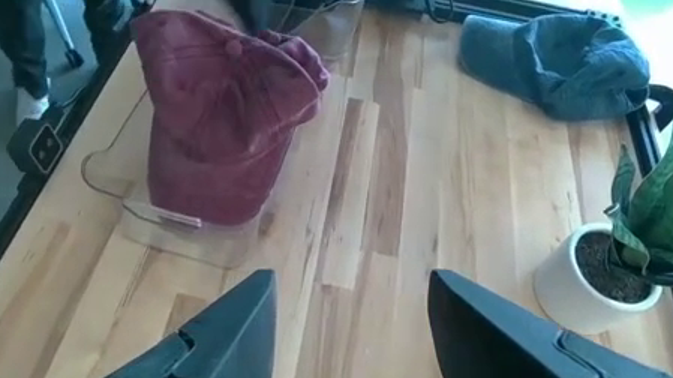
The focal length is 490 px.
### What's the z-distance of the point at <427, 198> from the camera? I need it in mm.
596 millimeters

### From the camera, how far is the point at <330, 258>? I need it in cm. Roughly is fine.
53 centimeters

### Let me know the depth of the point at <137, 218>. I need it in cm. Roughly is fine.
52 centimeters

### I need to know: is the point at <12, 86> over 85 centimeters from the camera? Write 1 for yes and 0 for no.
1

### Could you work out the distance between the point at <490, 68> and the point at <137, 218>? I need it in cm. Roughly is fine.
53 centimeters

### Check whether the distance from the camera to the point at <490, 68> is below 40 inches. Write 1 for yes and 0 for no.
1

